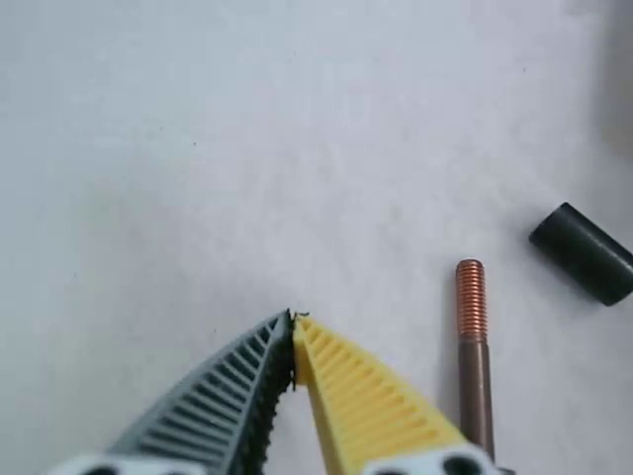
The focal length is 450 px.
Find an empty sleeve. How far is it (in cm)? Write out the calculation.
Position in the image: (583, 252)
Opposite edges: (569, 276), (606, 233)
Size in pixels = sqrt((606 - 569)^2 + (276 - 233)^2) = 57 px
Actual size ≈ 2.1 cm
Distance = focal length * actual size / size in pixels = 450 * 2.1 / 57 = 16.6 cm
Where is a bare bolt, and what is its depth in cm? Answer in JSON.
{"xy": [474, 346], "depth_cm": 16.4}
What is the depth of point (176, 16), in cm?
27.5
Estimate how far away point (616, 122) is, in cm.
19.2
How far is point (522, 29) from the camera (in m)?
0.219
